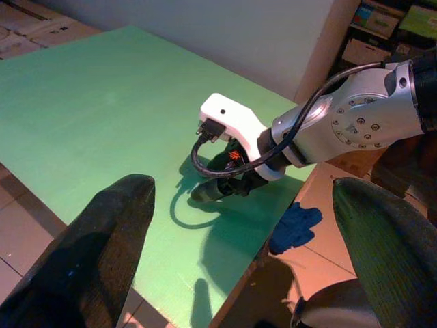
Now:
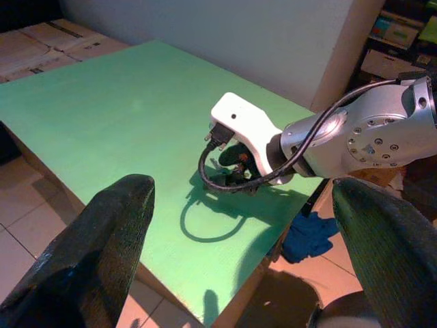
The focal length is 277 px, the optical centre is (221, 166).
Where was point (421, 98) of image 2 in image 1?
moved
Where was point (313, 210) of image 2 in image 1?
[295, 201]
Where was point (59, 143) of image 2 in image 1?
[23, 142]
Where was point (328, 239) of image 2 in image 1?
[310, 229]
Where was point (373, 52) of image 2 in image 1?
[354, 41]
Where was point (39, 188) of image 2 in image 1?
[6, 186]
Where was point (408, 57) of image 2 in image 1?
[388, 46]
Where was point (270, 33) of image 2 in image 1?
[252, 20]
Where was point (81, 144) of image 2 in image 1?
[49, 143]
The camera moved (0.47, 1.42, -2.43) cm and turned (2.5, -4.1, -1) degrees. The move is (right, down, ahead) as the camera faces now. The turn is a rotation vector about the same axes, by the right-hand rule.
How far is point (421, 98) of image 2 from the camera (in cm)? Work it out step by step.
Same point in image 1: it moved, so can't triangulate
Depth by eye ≈ 19.1 cm
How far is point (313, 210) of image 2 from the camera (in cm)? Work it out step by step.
Same point in image 1: (295, 201)
Lens distortion: small
Corrected for the turn = (295, 201) rotated by (-2.5, 4.1, 1) degrees = (317, 216)
Parallax in y = 216 - 210 = 6 px, too small to triangulate
Depth by eye ≈ 94.1 cm
